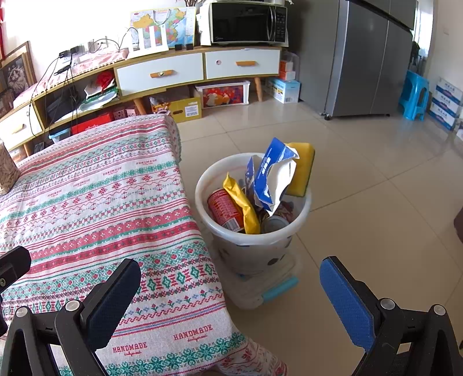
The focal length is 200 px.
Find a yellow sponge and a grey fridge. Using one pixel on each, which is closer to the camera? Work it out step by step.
Yellow sponge: at (302, 167), depth ~ 30.4 cm
Grey fridge: at (367, 58), depth ~ 91.6 cm
Comparison: 30.4 < 91.6
Closer to the camera: yellow sponge
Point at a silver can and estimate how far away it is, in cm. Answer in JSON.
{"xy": [275, 224], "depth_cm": 31.5}
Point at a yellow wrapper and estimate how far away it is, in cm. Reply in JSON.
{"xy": [241, 205], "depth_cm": 30.3}
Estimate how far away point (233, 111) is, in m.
1.316
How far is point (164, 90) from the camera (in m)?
1.047
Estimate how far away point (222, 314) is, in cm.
17.5
